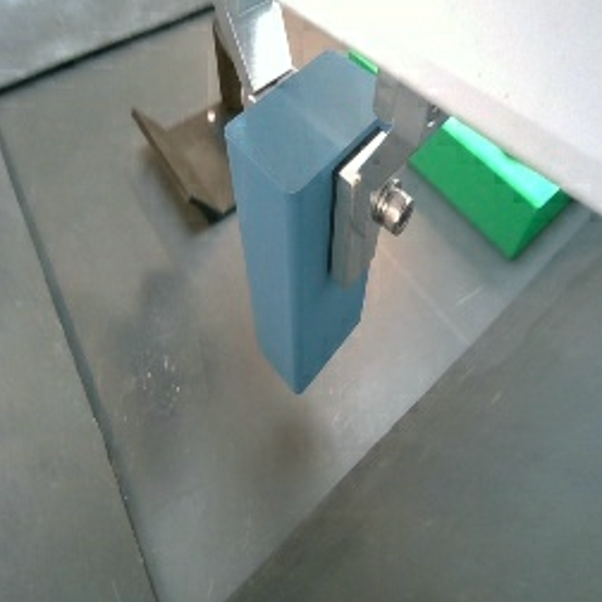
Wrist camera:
Prompt: Guess how far the point at (149, 512) is from the lens. (Unit: m)
Response: 0.234 m

Prompt: For this image, is the point at (32, 452) less than 0.5 m away from the camera? Write 1 for yes and 0 for no.
Response: 1

Prompt: What distance is the point at (596, 232) from the camera at? (Unit: m)
Response: 0.319 m

Prompt: If I'm looking through this camera, how far away is the point at (51, 357)? (Unit: m)
Response: 0.257 m

Prompt: Give the depth of the point at (536, 581) relative to the camera. (Unit: m)
Response: 0.137 m

